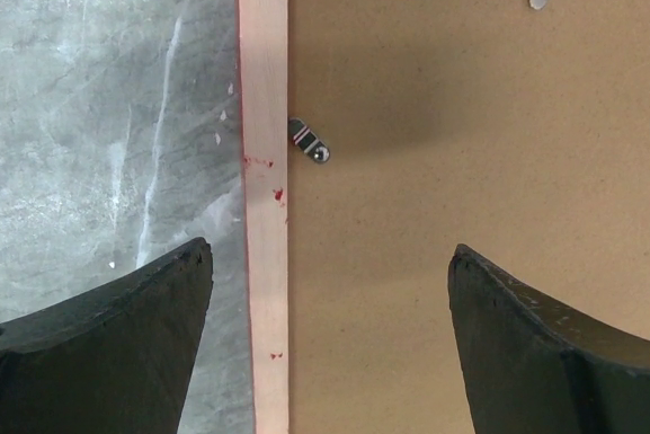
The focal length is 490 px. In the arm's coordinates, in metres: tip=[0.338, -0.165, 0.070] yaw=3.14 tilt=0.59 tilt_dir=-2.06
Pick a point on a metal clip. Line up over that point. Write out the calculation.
Metal clip: at (306, 140)
Where the gripper would land: (297, 192)
Gap right in the picture ≈ 0.004 m
Gap up in the picture ≈ 0.022 m
Picture right, in the arm's axes = (cos(yaw), sin(yaw)) = (cos(3.14), sin(3.14)) = (-1.000, 0.002)
Picture up, in the arm's axes = (-sin(yaw), cos(yaw)) = (-0.002, -1.000)
Move = gap right × picture right + gap up × picture up = 0.004 × (-1.000, 0.002) + 0.022 × (-0.002, -1.000) = (-0.004, -0.022) m
Goal = tip + move = (0.338, -0.165) + (-0.004, -0.022) = (0.334, -0.187) m
Distance to move = √((-0.004)² + (-0.022)²) = 0.022 m
Lined up to begin with (within 0.02 m)? 0.022 ≥ 0.02, so no
